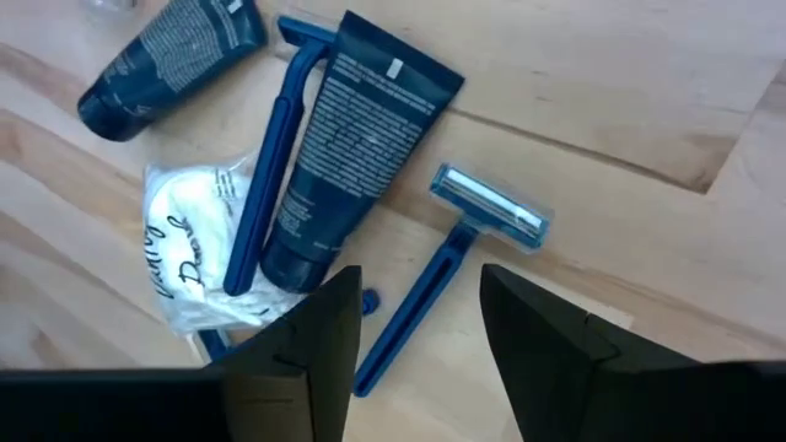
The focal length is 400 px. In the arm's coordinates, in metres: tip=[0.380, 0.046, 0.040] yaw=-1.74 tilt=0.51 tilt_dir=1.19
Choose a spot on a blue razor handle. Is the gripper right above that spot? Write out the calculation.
Blue razor handle: pixel (307, 36)
Where the gripper would land: (476, 244)
Error right in the image ~ -0.069 m
Error up in the image ~ 0.075 m
Image right, in the arm's axes = (cos(yaw), sin(yaw)) = (cos(-1.74), sin(-1.74)) = (-0.168, -0.986)
Image up, in the arm's axes = (-sin(yaw), cos(yaw)) = (0.986, -0.168)
Move = error right * image right + error up * image up = -0.069 * (-0.168, -0.986) + 0.075 * (0.986, -0.168) = (0.086, 0.055) m
New position = tip + move = (0.380, 0.046) + (0.086, 0.055) = (0.466, 0.101) m
Length of the move = sqrt(0.086**2 + 0.055**2) = 0.102 m
Lined up (within 0.02 m)? 0.102 >= 0.02, so no
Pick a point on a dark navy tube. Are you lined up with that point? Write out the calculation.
Dark navy tube: pixel (388, 90)
Where the gripper would land: (476, 244)
Error right in the image ~ -0.029 m
Error up in the image ~ 0.054 m
Image right, in the arm's axes = (cos(yaw), sin(yaw)) = (cos(-1.74), sin(-1.74)) = (-0.168, -0.986)
Image up, in the arm's axes = (-sin(yaw), cos(yaw)) = (0.986, -0.168)
Move = error right * image right + error up * image up = -0.029 * (-0.168, -0.986) + 0.054 * (0.986, -0.168) = (0.058, 0.020) m
New position = tip + move = (0.380, 0.046) + (0.058, 0.020) = (0.438, 0.066) m
Length of the move = sqrt(0.058**2 + 0.020**2) = 0.061 m
Lined up (within 0.02 m)? 0.061 >= 0.02, so no
